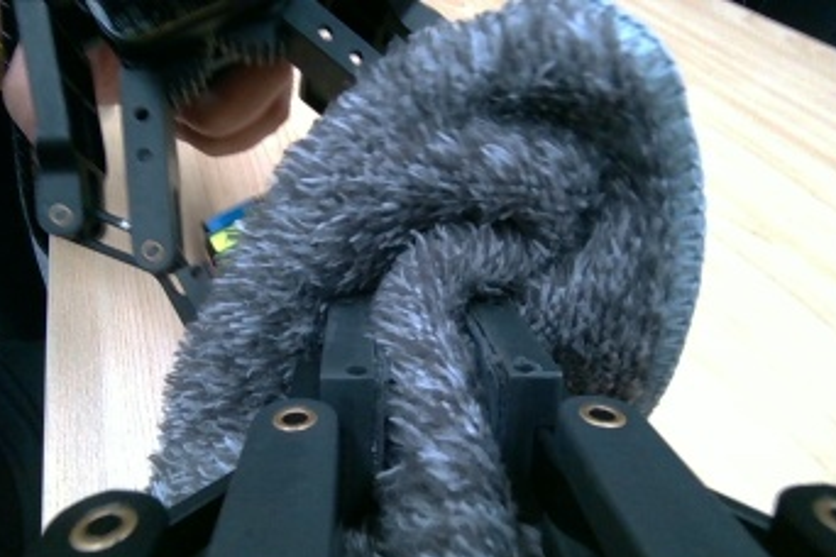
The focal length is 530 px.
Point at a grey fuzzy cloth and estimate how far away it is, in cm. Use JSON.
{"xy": [487, 177], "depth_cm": 8.6}
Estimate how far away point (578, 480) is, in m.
0.062
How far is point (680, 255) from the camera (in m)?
0.087
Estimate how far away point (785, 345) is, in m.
0.233
